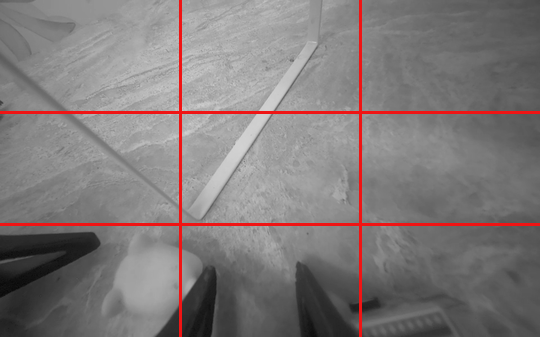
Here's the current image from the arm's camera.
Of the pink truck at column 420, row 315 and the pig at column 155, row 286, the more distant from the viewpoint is the pig.
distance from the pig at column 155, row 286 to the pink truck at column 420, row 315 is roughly ten centimetres
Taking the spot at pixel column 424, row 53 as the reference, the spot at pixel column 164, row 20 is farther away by fourteen centimetres.
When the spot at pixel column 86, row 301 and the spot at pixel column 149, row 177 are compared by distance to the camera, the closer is the spot at pixel column 86, row 301.
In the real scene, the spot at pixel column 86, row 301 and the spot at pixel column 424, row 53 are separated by thirty-one centimetres, point to point.
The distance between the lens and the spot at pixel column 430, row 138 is thirteen centimetres.
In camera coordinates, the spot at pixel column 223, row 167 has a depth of fourteen centimetres.
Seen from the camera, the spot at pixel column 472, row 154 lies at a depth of twelve centimetres.
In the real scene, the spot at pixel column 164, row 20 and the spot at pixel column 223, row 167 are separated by thirty centimetres, point to point.
